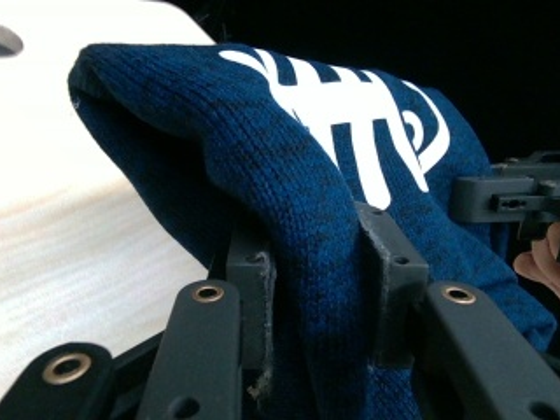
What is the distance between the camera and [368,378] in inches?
3.41

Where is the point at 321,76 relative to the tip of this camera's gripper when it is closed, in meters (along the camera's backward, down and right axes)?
(-0.030, -0.058, 0.007)

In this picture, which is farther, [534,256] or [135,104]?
[534,256]

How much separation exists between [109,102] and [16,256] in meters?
0.146

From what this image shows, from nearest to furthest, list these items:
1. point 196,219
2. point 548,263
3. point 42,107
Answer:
point 196,219, point 548,263, point 42,107

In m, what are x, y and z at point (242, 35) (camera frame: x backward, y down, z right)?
(-1.468, -0.676, -0.146)

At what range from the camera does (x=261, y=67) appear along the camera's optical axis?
117mm

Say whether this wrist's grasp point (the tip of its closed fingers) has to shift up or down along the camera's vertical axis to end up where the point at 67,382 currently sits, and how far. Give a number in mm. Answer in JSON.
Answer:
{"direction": "down", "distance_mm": 17}

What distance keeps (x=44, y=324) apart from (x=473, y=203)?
227 mm

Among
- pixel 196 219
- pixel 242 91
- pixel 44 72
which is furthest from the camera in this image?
pixel 44 72

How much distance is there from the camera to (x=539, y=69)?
3.163 ft

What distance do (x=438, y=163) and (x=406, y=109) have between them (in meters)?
0.034

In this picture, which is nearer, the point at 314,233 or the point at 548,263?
the point at 314,233

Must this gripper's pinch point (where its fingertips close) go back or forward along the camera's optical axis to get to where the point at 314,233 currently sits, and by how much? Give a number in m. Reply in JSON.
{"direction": "back", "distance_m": 0.030}

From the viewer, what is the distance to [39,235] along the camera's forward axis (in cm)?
21.6

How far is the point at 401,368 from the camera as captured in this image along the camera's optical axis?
8.3 cm

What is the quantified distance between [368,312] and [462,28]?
1.191m

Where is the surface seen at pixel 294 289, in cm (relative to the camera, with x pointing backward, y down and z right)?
(-8.3, 1.7, 0.3)

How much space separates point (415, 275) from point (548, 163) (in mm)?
215

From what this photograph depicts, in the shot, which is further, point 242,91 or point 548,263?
point 548,263

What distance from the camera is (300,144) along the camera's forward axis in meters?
0.087

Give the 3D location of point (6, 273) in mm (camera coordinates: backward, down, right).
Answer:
(-195, 33, -142)

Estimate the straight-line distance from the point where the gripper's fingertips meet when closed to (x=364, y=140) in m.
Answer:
0.057

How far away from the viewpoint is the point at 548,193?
19.5 cm

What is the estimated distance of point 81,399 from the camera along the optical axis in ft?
0.164

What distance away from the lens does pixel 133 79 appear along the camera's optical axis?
0.292 ft

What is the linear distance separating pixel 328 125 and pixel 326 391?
88 millimetres
